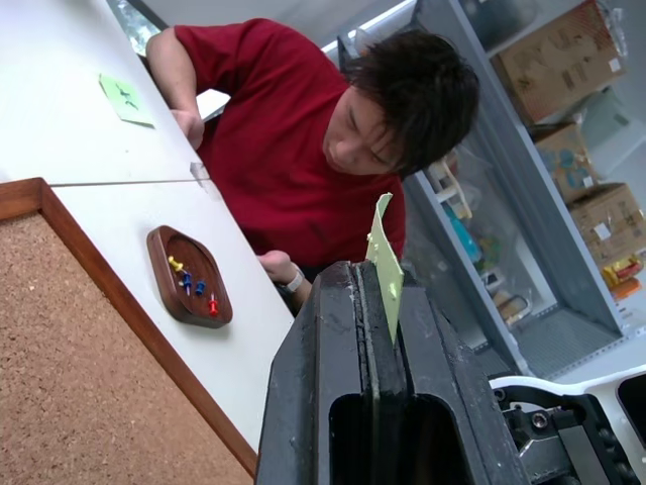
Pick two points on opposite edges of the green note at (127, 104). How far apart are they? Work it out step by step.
Real size ≈ 6.4 cm
Edge pixels: (110, 76), (139, 124)
Size in pixels = √((139 − 110)² + (124 − 76)²) = 56 px
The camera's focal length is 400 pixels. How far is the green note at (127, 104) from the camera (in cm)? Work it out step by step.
Depth = focal length × real size / size in pixels = 400 × 6.4 / 56 = 45.7 cm
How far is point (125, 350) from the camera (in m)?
0.227
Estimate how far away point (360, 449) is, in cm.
6.2
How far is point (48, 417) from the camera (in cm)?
16.3
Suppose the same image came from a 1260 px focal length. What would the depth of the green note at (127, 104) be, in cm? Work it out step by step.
Depth = focal length × real size / size in pixels = 1260 × 6.4 / 56 = 144.0 cm
